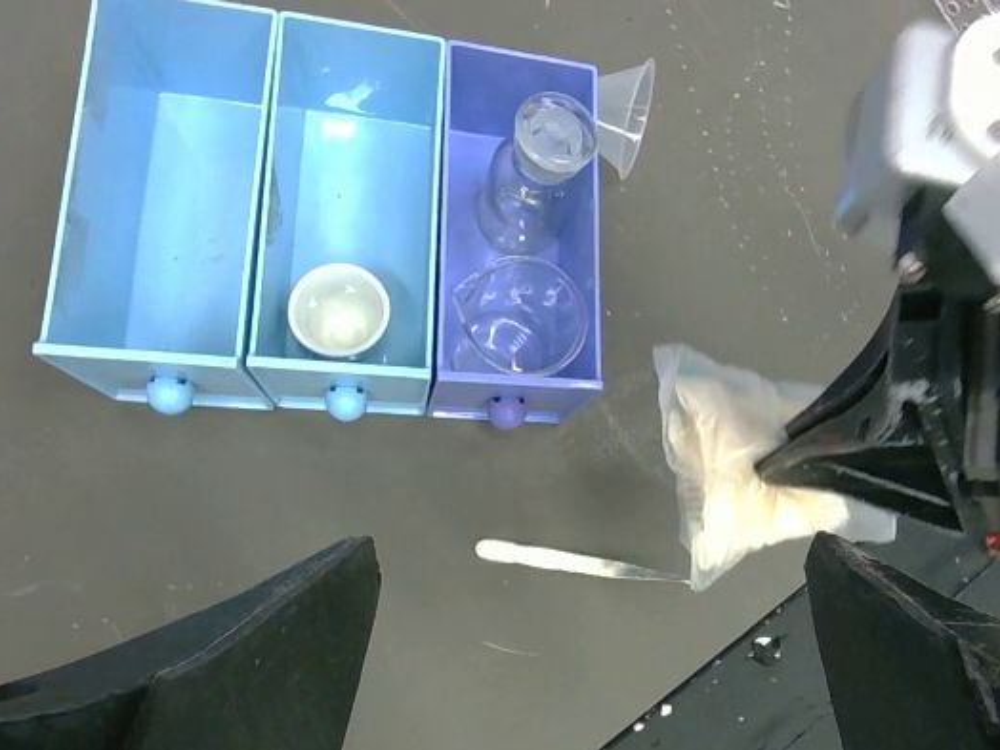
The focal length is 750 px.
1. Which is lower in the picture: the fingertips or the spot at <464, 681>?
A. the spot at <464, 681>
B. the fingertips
A. the spot at <464, 681>
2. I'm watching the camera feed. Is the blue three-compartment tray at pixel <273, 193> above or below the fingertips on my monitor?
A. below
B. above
B. above
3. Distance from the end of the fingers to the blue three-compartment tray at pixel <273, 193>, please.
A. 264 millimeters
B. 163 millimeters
A. 264 millimeters
